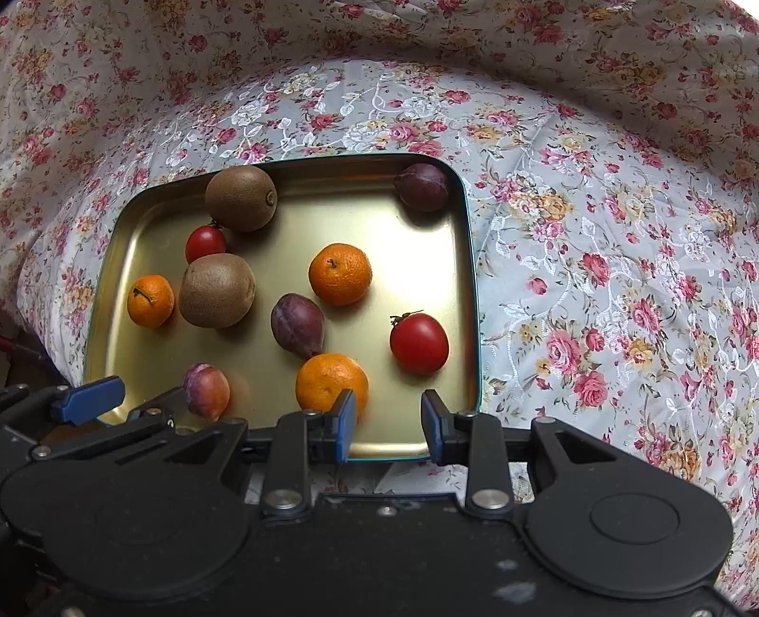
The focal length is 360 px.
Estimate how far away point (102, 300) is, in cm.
23.9
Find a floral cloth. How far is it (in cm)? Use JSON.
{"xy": [615, 234], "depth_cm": 24.9}
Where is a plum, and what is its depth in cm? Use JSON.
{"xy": [296, 315], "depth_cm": 21.5}
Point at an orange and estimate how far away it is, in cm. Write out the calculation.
Location: (341, 271)
Edges: (327, 245), (352, 302)
Size in pixels = sqrt((352 - 327)^2 + (302 - 245)^2) = 62 px
Physical size ≈ 4.1 cm
Depth = focal length * physical size / size in pixels = 360 * 4.1 / 62 = 23.8 cm
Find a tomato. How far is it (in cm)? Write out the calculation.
Location: (417, 335)
Edges: (419, 312), (419, 373)
Size in pixels = 373 - 312 = 61 px
Physical size ≈ 3.7 cm
Depth = focal length * physical size / size in pixels = 360 * 3.7 / 61 = 21.8 cm
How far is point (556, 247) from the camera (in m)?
0.250
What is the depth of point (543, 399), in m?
0.216
